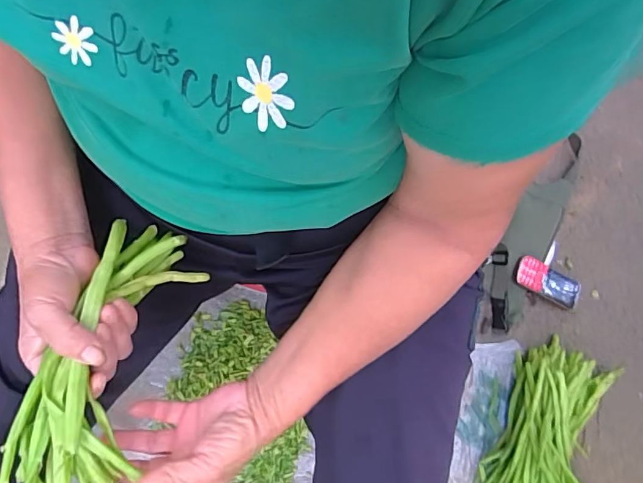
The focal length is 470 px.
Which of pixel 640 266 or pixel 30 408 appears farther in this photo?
pixel 640 266

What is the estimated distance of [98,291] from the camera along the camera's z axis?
354 mm

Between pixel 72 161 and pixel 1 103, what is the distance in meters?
0.060

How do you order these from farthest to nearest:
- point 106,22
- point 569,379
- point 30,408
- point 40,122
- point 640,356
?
1. point 640,356
2. point 569,379
3. point 40,122
4. point 30,408
5. point 106,22

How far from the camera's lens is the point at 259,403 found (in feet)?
1.194

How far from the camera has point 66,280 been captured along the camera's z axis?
35.3cm

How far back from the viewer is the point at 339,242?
379 millimetres

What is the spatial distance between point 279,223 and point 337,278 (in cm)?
6.9

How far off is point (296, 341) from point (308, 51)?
230 millimetres

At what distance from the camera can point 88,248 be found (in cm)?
38.2

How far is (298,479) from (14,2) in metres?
0.698

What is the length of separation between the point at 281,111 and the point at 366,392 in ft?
0.807

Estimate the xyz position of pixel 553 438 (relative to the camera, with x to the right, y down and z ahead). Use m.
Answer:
(0.321, 0.272, 0.622)

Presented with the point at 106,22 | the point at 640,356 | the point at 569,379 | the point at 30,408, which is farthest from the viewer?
the point at 640,356

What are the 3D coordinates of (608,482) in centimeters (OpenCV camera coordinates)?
(43.2, 36.3, 67.2)

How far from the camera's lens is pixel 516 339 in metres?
0.744

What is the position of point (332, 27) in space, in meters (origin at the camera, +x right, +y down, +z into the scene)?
(0.005, -0.086, 0.195)

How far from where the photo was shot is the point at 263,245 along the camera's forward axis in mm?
376

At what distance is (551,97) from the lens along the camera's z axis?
211mm

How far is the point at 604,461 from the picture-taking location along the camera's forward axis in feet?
2.232

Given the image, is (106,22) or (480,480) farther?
(480,480)

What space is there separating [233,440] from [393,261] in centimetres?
17.7
